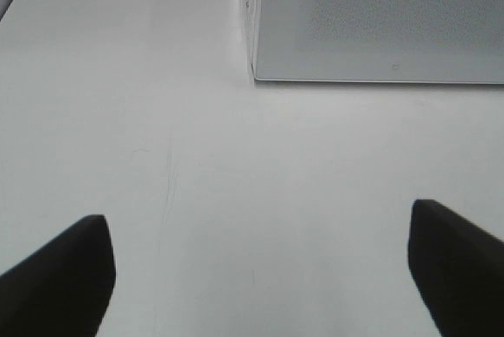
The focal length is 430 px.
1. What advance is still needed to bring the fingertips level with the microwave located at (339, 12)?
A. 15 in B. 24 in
A.
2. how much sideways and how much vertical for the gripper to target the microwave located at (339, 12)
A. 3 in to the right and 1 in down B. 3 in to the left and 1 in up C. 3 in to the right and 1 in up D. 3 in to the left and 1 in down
C.
